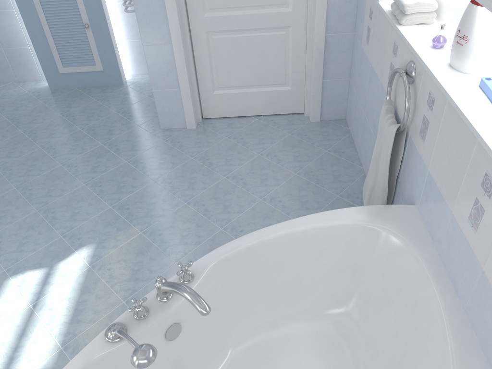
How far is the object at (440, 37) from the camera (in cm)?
176.2
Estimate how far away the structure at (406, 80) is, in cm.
192.6
